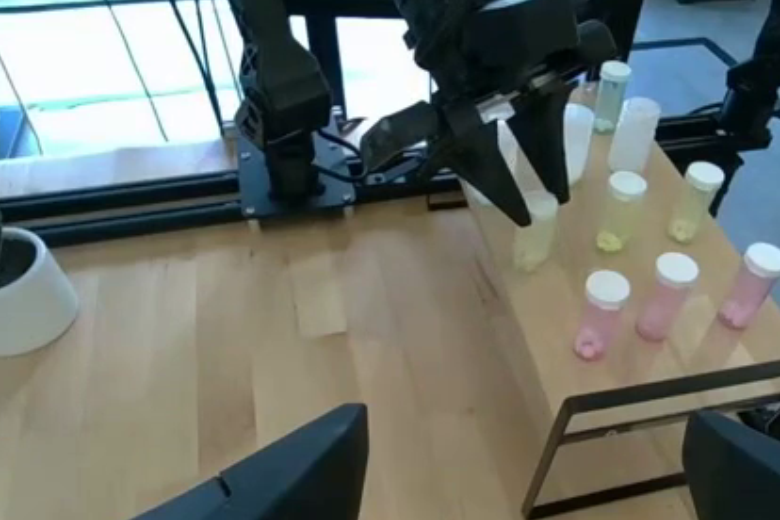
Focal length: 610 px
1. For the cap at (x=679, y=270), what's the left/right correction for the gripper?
12.1 centimeters to the right.
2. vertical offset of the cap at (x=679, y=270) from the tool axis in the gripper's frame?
In the end effector's frame, the vertical correction needed to align with the cap at (x=679, y=270) is 4.2 centimeters down.
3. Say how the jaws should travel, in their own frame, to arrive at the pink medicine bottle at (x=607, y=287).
Shift 7.1 centimeters to the right, 4.7 centimeters down and 26.3 centimeters forward.
